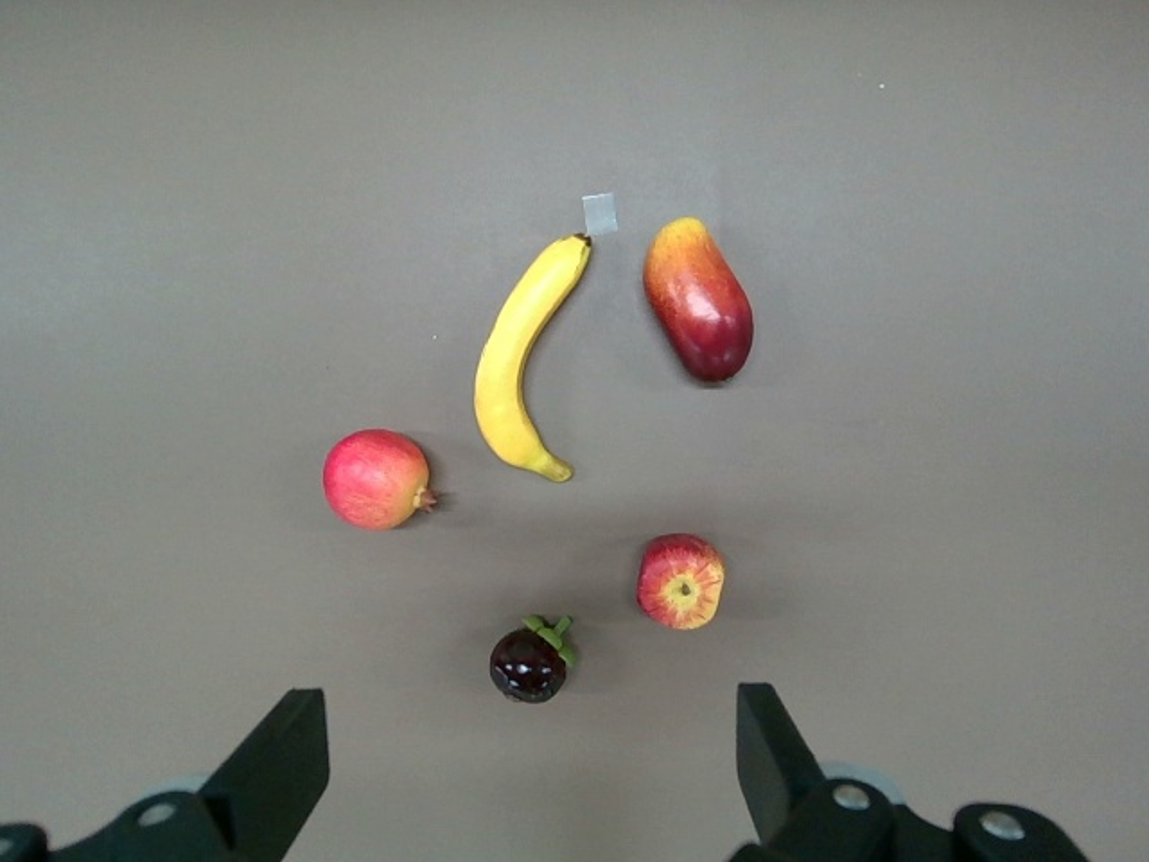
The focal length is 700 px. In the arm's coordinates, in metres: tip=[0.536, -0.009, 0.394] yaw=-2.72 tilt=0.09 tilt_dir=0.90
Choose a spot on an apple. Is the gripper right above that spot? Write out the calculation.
Apple: pixel (684, 570)
Spot straight below the gripper: (607, 451)
Gap right in the picture ≈ 0.058 m
Gap up in the picture ≈ -0.079 m
Picture right, in the arm's axes = (cos(yaw), sin(yaw)) = (cos(-2.72), sin(-2.72)) = (-0.912, -0.409)
Picture up, in the arm's axes = (-sin(yaw), cos(yaw)) = (0.409, -0.912)
Move = gap right × picture right + gap up × picture up = 0.058 × (-0.912, -0.409) + (-0.079) × (0.409, -0.912) = (-0.085, 0.048) m
New position = tip + move = (0.536, -0.009) + (-0.085, 0.048) = (0.451, 0.039) m
Distance to move = √((-0.085)² + 0.048²) = 0.098 m
Lined up (within 0.02 m)? 0.098 ≥ 0.02, so no
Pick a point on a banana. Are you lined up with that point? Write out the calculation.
Banana: pixel (508, 430)
Spot straight below the gripper: (607, 451)
Gap right in the picture ≈ -0.073 m
Gap up in the picture ≈ 0.022 m
Picture right, in the arm's axes = (cos(yaw), sin(yaw)) = (cos(-2.72), sin(-2.72)) = (-0.912, -0.409)
Picture up, in the arm's axes = (-sin(yaw), cos(yaw)) = (0.409, -0.912)
Move = gap right × picture right + gap up × picture up = -0.073 × (-0.912, -0.409) + 0.022 × (0.409, -0.912) = (0.076, 0.010) m
New position = tip + move = (0.536, -0.009) + (0.076, 0.010) = (0.612, 0.001) m
Distance to move = √(0.076² + 0.010²) = 0.077 m
Lined up (within 0.02 m)? 0.077 ≥ 0.02, so no
